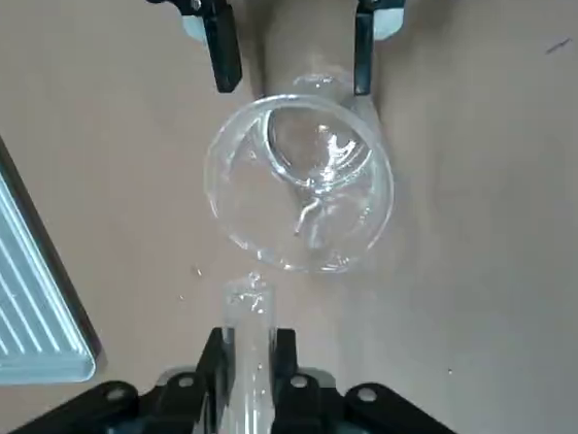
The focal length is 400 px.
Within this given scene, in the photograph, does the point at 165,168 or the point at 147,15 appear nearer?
the point at 147,15

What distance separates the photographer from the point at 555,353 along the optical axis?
11.42 inches

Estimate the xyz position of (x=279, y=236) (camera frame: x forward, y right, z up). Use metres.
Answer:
(0.275, -0.007, -0.013)

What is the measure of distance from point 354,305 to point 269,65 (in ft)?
0.58

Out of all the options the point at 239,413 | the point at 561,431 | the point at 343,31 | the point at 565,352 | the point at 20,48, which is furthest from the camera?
the point at 561,431

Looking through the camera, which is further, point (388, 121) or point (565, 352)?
point (565, 352)

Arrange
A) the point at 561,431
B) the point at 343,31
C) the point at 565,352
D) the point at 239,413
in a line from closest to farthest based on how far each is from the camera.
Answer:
the point at 239,413 → the point at 343,31 → the point at 565,352 → the point at 561,431

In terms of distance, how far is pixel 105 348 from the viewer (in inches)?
13.88

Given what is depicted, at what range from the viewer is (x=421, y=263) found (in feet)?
0.90

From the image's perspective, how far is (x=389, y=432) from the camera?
0.291 feet

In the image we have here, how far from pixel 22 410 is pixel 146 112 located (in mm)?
368

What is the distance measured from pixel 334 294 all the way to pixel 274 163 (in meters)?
0.11

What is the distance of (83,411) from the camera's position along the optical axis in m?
0.09

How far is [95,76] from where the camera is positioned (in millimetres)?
250

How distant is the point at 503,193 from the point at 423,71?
0.294ft

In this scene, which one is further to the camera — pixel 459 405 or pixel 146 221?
pixel 459 405

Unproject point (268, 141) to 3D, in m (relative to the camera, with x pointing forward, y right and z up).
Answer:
(0.247, -0.013, 0.046)

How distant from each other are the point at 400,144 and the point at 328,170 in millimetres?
46

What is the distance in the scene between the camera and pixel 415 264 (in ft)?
0.90

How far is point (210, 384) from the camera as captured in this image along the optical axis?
0.12 metres

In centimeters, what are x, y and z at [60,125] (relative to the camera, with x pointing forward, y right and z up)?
(26.7, -15.7, 6.3)

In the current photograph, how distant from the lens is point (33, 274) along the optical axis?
0.32m

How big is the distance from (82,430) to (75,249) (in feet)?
0.83
